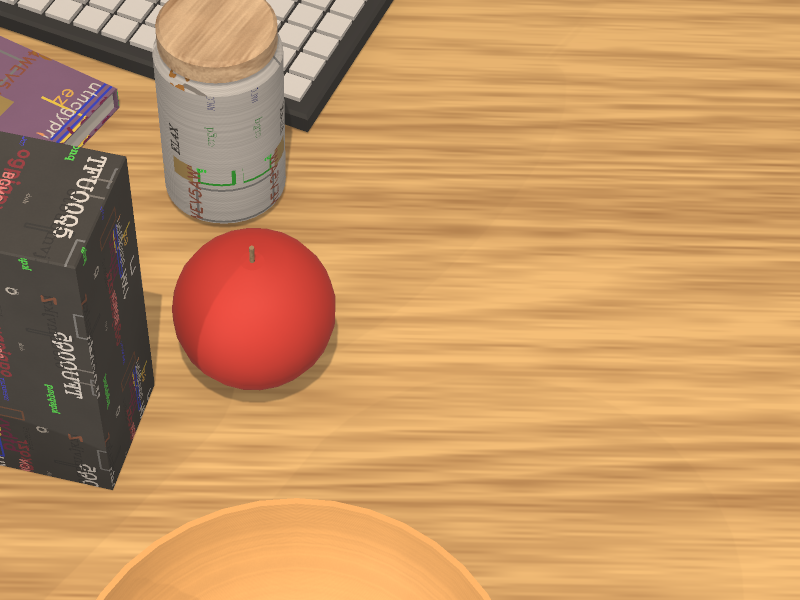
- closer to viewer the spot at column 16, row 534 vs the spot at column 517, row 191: The spot at column 16, row 534.
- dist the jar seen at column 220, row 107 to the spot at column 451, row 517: 23.8 centimetres.
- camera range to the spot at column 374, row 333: 92.5 centimetres.
